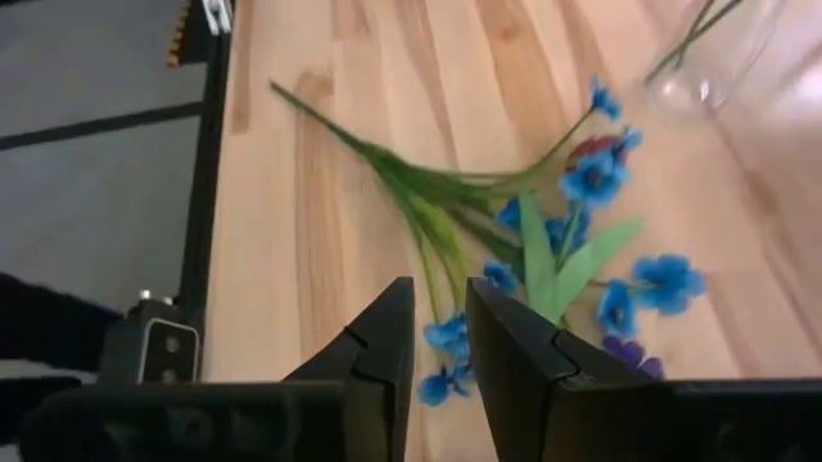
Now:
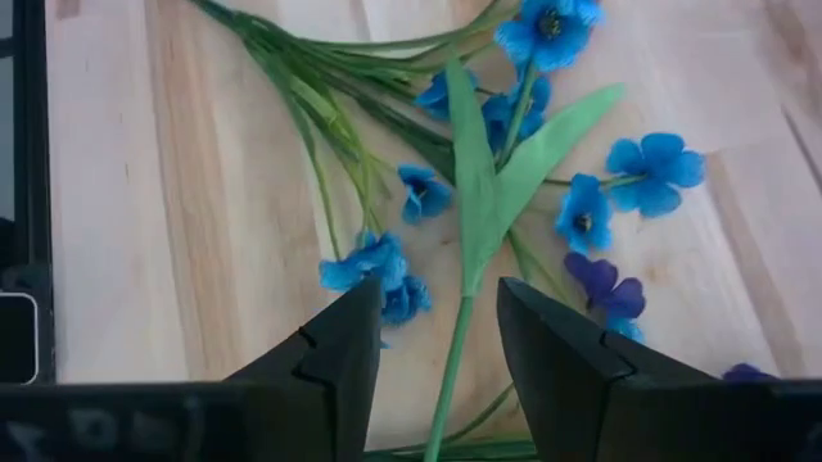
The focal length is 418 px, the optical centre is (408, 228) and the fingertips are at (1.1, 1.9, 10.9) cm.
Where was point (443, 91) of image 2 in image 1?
[516, 212]
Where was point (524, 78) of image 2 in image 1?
[574, 210]
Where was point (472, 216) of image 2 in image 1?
[536, 302]
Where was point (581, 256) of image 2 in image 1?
[615, 338]
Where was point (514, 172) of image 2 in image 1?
[567, 274]
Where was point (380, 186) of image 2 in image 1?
[467, 274]
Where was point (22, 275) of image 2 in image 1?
[185, 313]
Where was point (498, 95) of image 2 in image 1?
[556, 219]
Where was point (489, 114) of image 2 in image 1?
[550, 232]
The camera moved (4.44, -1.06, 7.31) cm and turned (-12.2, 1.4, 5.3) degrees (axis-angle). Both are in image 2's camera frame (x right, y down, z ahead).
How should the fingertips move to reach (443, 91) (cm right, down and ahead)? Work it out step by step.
Match in image 1: (516, 212)
Lens distortion: small
Without the rotation = (516, 212) rotated by (12.2, -1.4, -5.3) degrees = (502, 111)
Parallax in x = 502 − 443 = 59 px
Pixels from centre = 502 − 408 = 94 px
Depth = (focal length × move right − pixels from centre × move ahead) ÷ parallax = (418 × 4.44 − 94 × 7.31) ÷ 59 = (1855.92 − 687.14) ÷ 59 = 1168.78 ÷ 59 = 19.8 cm
Right of the camera = (x − centre x) × depth ÷ focal length = (443 − 408) × 19.8 ÷ 418 = 1.7 cm
Down from the camera = (y − centre y) × depth ÷ focal length = (91 − 228) × 19.8 ÷ 418 = -6.5 cm
From the fingertips = (right, down, depth) − fingertips = (1.7, -6.5, 19.8) − (1.1, 1.9, 10.9) = (0.6, -8.4, 8.9) cm
Is that point where the fingertips would close? no
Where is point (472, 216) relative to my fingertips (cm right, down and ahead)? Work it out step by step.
Match in image 1: (536, 302)
Lens distortion: small
Without the rotation = (536, 302) rotated by (12.2, -1.4, -5.3) degrees = (526, 201)
Parallax in x = 526 − 472 = 54 px
Pixels from centre = 526 − 408 = 118 px
Depth = (focal length × move right − pixels from centre × move ahead) ÷ parallax = (418 × 4.44 − 118 × 7.31) ÷ 54 = (1855.92 − 862.58) ÷ 54 = 993.34 ÷ 54 = 18.4 cm
Right of the camera = (x − centre x) × depth ÷ focal length = (472 − 408) × 18.4 ÷ 418 = 2.8 cm
Down from the camera = (y − centre y) × depth ÷ focal length = (216 − 228) × 18.4 ÷ 418 = -0.5 cm
From the fingertips = (right, down, depth) − fingertips = (2.8, -0.5, 18.4) − (1.1, 1.9, 10.9) = (1.7, -2.4, 7.5) cm
Is that point where the fingertips would close? no
